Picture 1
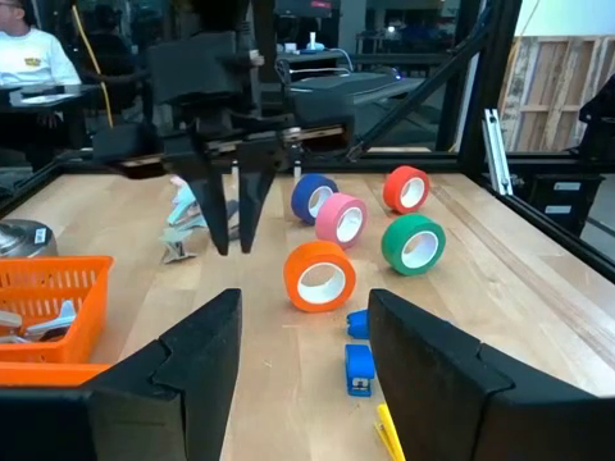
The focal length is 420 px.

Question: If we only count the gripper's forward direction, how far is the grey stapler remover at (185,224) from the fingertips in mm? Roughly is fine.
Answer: around 404 millimeters

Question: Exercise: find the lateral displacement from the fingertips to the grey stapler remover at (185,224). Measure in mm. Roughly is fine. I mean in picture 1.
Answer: left by 113 millimeters

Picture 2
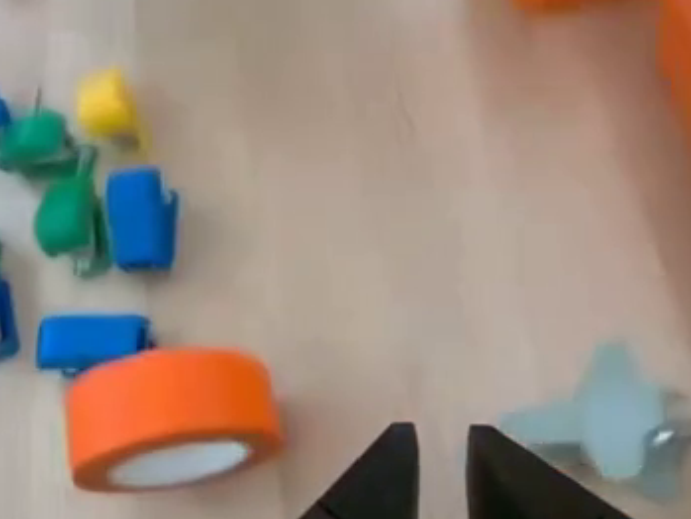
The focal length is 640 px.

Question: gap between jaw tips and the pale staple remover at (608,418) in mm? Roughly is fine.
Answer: around 92 millimeters

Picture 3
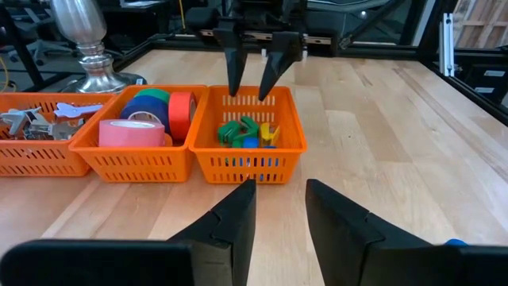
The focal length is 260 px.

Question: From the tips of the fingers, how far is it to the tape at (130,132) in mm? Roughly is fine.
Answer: around 207 millimeters

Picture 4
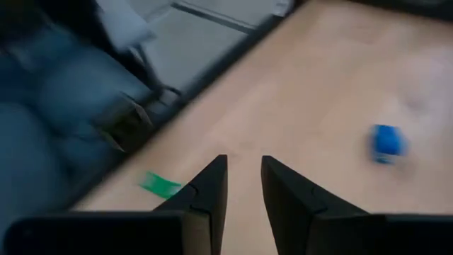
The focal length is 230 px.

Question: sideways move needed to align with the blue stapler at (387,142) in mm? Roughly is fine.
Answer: right by 146 millimeters

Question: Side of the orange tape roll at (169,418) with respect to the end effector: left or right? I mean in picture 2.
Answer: left

